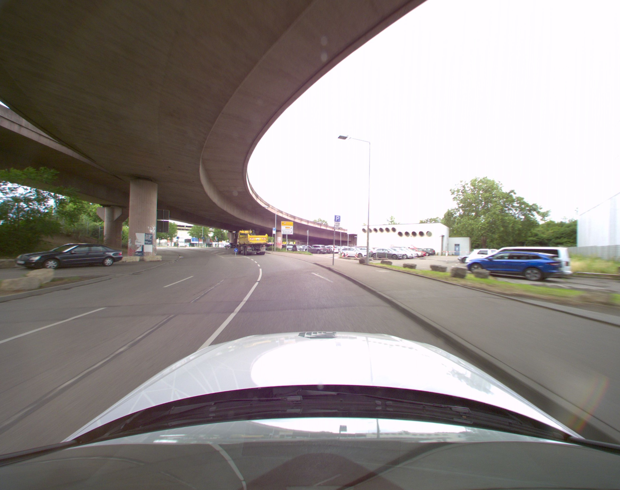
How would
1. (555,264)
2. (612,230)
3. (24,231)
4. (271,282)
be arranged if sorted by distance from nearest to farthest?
(271,282) < (555,264) < (24,231) < (612,230)

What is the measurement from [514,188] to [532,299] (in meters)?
60.9

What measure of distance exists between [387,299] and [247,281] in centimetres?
633

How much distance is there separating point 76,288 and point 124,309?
5.51 metres

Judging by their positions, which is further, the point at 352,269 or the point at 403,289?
the point at 352,269

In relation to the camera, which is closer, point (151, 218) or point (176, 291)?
point (176, 291)

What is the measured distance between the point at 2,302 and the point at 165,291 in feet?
13.5

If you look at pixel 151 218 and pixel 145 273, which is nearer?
pixel 145 273

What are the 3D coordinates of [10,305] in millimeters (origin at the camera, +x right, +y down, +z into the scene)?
(-8590, 1719, 6562)

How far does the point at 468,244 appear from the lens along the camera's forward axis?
180 feet

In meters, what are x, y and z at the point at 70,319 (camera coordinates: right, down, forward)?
(-5.34, 1.63, 5.08)

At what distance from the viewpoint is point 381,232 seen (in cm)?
5572

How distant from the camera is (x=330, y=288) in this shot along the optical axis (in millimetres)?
7962

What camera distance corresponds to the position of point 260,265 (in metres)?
17.1

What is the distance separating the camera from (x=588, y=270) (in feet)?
50.3

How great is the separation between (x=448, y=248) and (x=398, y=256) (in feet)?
115

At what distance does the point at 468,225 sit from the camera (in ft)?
168

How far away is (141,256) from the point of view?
20222 millimetres

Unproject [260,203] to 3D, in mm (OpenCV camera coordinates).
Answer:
(-8929, -6542, 38371)

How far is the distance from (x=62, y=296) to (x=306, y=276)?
8593mm

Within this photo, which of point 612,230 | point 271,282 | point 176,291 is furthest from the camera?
point 612,230

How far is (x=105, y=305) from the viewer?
6327 millimetres

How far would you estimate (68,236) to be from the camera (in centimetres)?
2856
